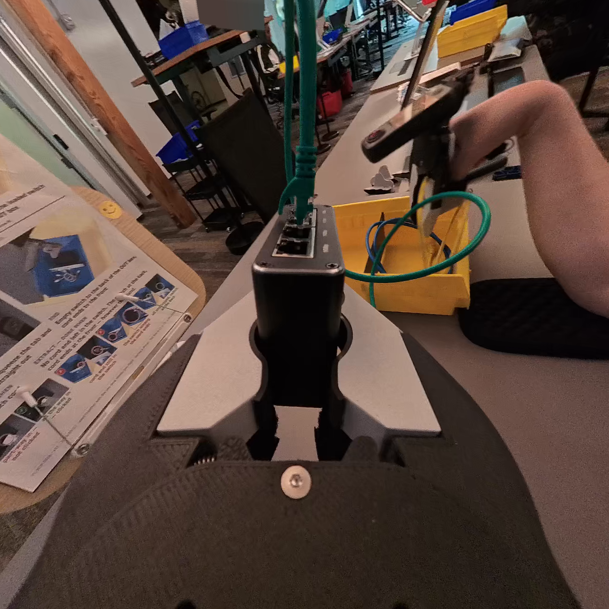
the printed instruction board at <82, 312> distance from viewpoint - 32 centimetres
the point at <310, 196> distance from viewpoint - 10 centimetres
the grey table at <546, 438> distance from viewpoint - 28 centimetres
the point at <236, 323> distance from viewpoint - 10 centimetres
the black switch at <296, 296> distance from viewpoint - 8 centimetres
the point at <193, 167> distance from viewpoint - 207 centimetres
